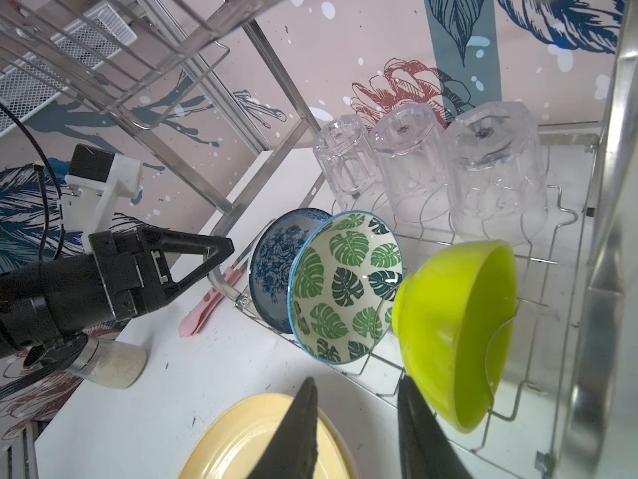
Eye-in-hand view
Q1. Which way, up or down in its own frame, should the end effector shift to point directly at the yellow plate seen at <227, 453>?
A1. down

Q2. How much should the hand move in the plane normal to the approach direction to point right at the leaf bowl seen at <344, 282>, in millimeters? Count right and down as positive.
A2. [-11, 78]

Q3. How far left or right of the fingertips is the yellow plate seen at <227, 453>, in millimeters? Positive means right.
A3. -131

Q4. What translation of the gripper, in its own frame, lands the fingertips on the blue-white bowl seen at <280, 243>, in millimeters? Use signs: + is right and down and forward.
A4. [-79, 48, 191]

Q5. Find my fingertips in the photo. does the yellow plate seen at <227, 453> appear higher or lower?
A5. Lower.

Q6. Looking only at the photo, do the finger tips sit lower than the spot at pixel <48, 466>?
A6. No.

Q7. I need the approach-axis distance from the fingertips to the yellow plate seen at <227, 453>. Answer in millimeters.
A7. 91

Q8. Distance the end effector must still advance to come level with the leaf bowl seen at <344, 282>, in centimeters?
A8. 16.7

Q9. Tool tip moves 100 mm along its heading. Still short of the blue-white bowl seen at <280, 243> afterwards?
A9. Yes.

